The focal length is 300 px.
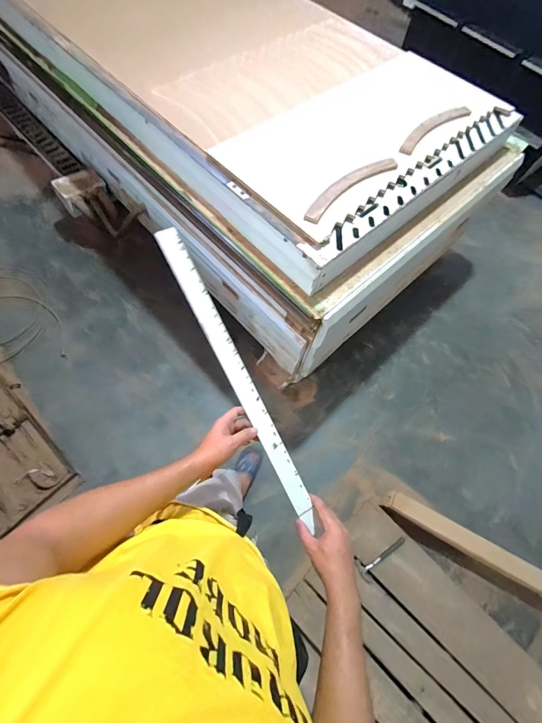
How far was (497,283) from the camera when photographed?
6.293 feet

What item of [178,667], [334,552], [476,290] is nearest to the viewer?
[178,667]

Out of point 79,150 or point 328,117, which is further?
point 79,150

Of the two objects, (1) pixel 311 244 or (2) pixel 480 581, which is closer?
(1) pixel 311 244

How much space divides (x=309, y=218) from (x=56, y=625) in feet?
3.284

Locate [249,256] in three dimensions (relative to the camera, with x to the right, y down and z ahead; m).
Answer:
(-0.082, -0.396, 1.155)

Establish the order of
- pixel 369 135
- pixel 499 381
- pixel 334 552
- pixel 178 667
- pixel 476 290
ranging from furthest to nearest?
1. pixel 476 290
2. pixel 499 381
3. pixel 369 135
4. pixel 334 552
5. pixel 178 667

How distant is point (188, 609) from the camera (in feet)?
0.874

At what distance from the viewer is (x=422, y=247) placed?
1194 millimetres

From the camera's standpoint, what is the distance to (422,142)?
3.780 ft

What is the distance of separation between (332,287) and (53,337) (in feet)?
5.386

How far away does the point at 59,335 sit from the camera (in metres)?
1.800

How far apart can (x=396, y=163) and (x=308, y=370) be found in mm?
844

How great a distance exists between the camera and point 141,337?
184.4 centimetres

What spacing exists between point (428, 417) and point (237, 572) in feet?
4.982

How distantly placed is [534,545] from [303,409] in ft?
4.006

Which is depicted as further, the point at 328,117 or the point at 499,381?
the point at 499,381

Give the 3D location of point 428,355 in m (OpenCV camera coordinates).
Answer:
(0.906, -0.035, 1.748)

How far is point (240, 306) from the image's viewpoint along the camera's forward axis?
1427mm

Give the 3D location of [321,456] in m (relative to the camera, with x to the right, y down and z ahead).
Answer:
(0.267, 0.502, 1.613)

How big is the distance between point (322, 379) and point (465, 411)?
0.779 metres

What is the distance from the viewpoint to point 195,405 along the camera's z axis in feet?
5.421

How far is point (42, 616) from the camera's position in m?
0.202
